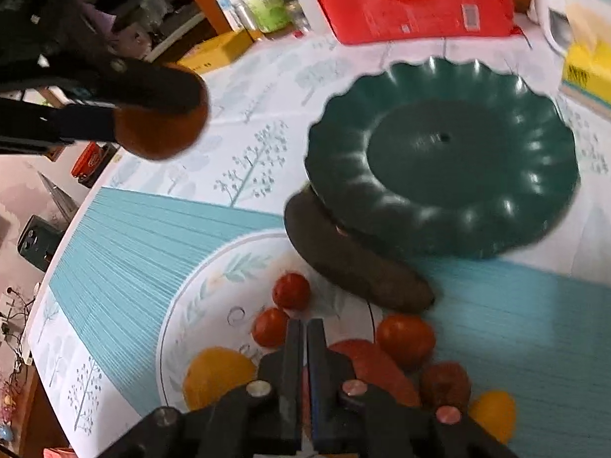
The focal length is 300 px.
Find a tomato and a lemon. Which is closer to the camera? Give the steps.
Tomato: pixel (291, 288), depth ≈ 20.7 cm
Lemon: pixel (493, 409), depth ≈ 11.7 cm
Compare the depths: 11.7 < 20.7
Answer: lemon
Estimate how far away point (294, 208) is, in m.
0.235
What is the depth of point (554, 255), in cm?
15.9
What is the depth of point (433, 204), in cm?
21.1
